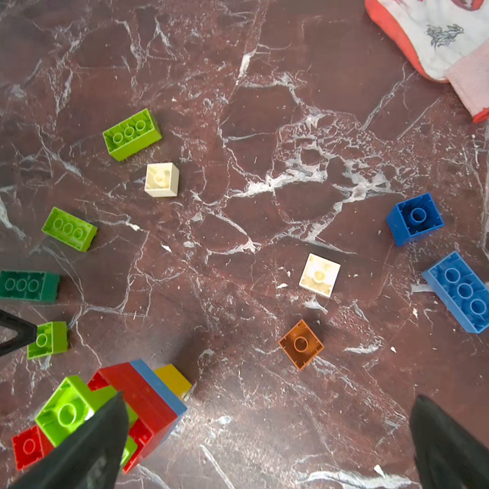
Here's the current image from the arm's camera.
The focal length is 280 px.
remaining end effector advance to the small cream brick at <162, 172>: 274 mm.
lateral gap from the gripper to the small cream brick at <162, 172>: 126 mm left.
the green top brick at <134, 134> left/right of gripper: Left.
wrist frame vert delta from the tool axis to the green top brick at <134, 134>: 48 mm up.
